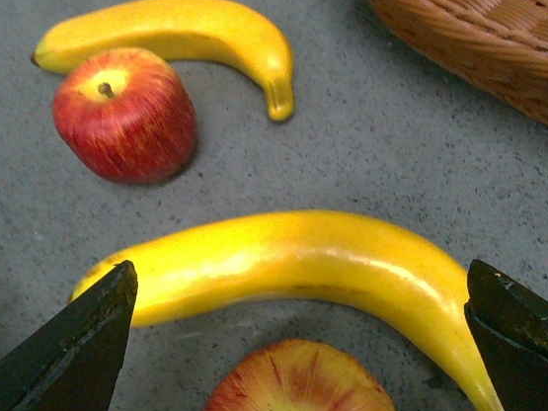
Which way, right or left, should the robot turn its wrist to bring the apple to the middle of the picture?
left
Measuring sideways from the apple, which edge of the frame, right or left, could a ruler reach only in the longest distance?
right
